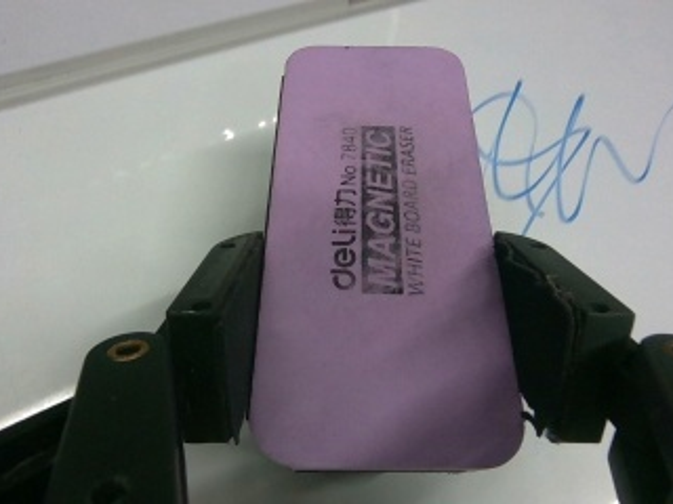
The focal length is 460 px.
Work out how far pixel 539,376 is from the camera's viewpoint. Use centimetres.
About 7.8 cm from the camera.
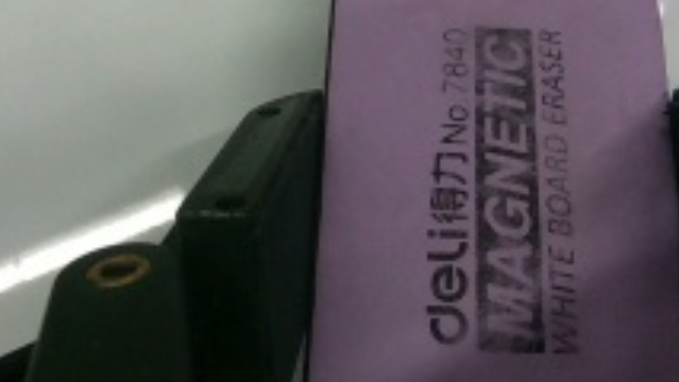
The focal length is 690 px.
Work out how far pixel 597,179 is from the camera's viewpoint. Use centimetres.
About 8.4 cm from the camera.
